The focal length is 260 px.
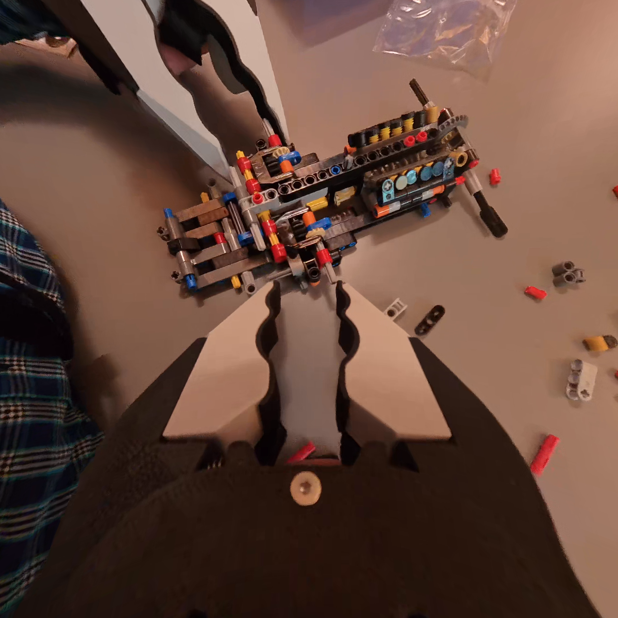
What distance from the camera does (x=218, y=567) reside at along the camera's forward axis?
40 mm

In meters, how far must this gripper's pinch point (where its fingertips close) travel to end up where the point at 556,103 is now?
0.240

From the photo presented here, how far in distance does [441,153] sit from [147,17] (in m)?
0.168

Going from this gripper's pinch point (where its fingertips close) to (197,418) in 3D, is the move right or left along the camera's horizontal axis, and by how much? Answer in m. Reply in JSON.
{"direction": "left", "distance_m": 0.029}

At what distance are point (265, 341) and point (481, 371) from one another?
136 mm

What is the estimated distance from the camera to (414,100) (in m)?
0.203

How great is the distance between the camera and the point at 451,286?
16.9cm

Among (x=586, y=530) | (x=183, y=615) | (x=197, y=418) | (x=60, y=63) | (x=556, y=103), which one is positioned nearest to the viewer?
(x=183, y=615)

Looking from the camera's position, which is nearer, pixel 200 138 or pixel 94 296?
pixel 200 138

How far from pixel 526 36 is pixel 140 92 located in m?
0.299

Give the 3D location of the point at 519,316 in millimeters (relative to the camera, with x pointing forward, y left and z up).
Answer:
(163, -133, -5)

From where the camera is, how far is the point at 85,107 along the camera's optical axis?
0.210 meters

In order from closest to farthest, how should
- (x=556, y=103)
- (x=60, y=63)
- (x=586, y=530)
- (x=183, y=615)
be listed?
1. (x=183, y=615)
2. (x=586, y=530)
3. (x=556, y=103)
4. (x=60, y=63)

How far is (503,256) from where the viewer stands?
0.565ft

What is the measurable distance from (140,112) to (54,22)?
0.201ft

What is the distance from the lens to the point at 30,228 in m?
0.187

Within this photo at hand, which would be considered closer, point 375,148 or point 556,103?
point 375,148

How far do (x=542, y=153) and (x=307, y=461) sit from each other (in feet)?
0.872

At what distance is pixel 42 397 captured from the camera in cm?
13.0

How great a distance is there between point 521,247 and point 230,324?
19.3 cm

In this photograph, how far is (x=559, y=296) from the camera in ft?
0.541

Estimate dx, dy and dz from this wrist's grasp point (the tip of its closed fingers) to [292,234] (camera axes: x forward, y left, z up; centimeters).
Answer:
(0.1, 1.0, 2.9)

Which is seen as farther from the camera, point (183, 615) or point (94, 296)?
point (94, 296)

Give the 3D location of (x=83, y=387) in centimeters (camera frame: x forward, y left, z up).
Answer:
(16.1, 14.0, -4.9)

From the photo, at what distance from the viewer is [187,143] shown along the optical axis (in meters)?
0.155

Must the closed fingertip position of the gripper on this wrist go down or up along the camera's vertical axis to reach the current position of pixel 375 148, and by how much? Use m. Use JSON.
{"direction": "up", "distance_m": 0.082}

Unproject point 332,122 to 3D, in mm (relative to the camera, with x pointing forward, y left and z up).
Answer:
(200, -18, 144)
